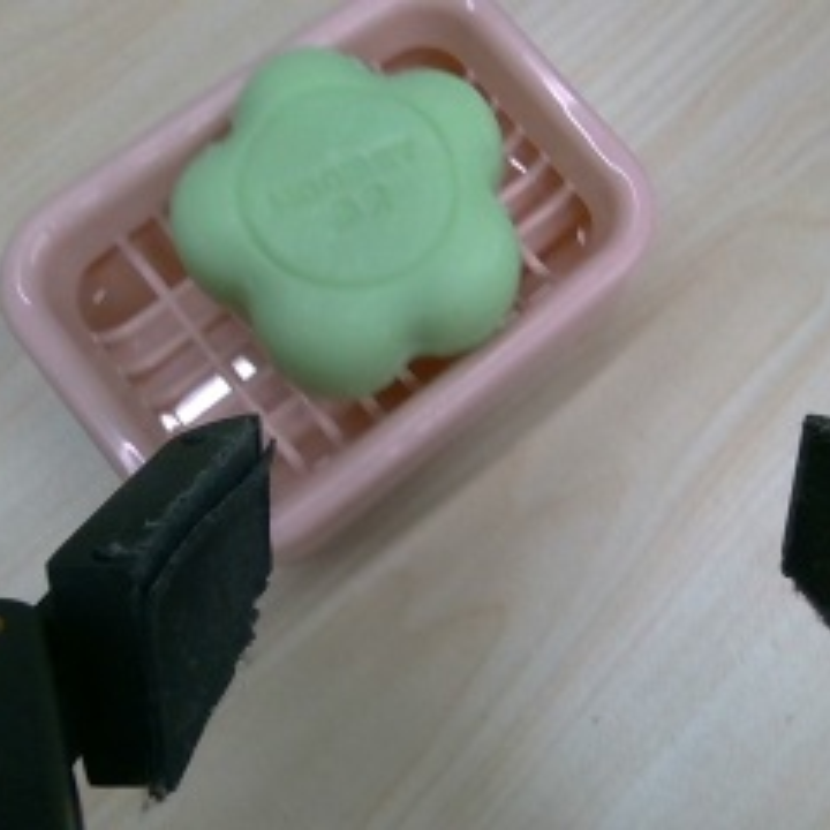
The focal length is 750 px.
Which side should I shove the pink soap dish at (150, 357) from, left or right, so it slides out of the frame across the closer side edge?
Answer:
right
Suppose a half-photo thumbnail must exclude the part of the pink soap dish at (150, 357). Which half, right or left, should it show?
Answer:
right
